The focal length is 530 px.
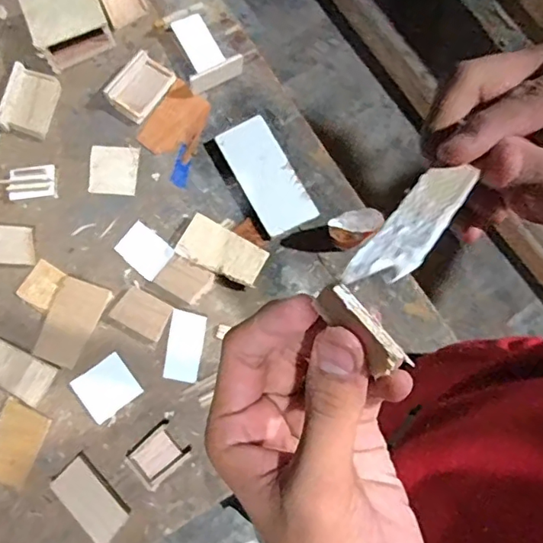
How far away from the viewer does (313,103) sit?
1.63 metres

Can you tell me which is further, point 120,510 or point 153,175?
point 153,175

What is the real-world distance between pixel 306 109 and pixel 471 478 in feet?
4.70

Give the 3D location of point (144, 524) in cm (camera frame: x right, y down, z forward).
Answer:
(-16.0, 31.8, 64.8)

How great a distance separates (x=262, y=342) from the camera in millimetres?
218

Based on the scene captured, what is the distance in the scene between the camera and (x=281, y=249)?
28.63 inches

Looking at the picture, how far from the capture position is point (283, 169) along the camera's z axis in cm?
73.0

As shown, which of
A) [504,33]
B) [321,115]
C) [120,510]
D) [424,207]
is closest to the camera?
[424,207]

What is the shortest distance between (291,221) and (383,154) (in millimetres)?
1032

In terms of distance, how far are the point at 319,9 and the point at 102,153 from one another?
1.23 m

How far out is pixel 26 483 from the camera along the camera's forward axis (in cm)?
64.3

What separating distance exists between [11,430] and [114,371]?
0.485 ft

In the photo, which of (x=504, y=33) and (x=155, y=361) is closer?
(x=155, y=361)

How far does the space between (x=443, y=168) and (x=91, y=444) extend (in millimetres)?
597

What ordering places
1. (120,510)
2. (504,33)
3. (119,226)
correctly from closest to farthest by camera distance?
(120,510), (119,226), (504,33)

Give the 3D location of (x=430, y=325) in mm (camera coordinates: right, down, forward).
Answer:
(208, 71, 713)

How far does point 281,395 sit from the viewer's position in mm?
237

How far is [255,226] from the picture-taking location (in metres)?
0.72

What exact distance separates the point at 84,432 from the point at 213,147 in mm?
424

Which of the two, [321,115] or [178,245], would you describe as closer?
[178,245]

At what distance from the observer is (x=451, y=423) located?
1.288ft

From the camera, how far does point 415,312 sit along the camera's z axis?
71.6cm

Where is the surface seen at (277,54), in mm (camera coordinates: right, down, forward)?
(15, -711, 1758)
